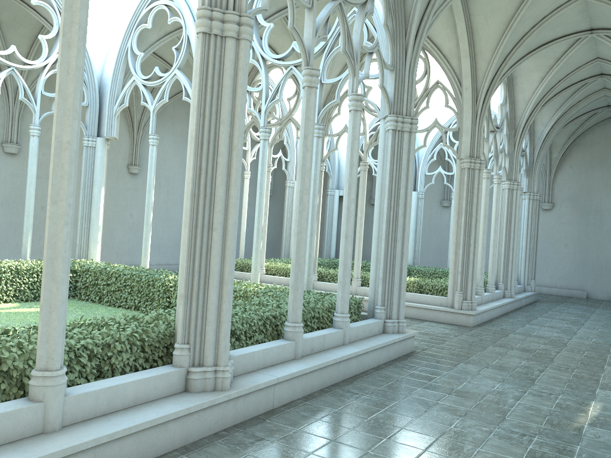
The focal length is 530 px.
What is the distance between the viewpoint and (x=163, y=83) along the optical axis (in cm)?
1249

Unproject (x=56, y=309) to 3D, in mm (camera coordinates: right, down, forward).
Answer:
(-1842, 599, 3923)

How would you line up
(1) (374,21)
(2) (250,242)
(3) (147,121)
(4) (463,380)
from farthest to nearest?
1. (2) (250,242)
2. (3) (147,121)
3. (1) (374,21)
4. (4) (463,380)

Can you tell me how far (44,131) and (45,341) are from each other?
49.4ft

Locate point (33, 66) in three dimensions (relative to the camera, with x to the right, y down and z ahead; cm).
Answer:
(-630, -377, 1226)

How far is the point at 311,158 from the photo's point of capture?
677 cm

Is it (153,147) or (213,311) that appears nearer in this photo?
(213,311)

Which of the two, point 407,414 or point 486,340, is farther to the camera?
point 486,340

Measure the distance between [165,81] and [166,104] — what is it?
8259 mm

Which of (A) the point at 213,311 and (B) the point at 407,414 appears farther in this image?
(B) the point at 407,414

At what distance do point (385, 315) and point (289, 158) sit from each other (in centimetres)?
1320

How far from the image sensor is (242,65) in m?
5.22

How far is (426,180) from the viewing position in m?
26.9

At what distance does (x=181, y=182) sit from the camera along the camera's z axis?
22051mm

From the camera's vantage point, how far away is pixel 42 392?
3.87 m

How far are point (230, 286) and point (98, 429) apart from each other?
5.74 ft

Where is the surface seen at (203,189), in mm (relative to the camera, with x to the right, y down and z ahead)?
(-989, -380, 5142)

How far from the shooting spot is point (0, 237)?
1596 centimetres

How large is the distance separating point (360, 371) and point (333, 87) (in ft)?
32.3

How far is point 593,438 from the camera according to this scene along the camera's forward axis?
220 inches

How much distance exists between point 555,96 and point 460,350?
11220mm

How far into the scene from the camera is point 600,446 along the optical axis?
17.5ft

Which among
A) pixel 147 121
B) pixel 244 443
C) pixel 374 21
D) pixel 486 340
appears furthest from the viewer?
pixel 147 121
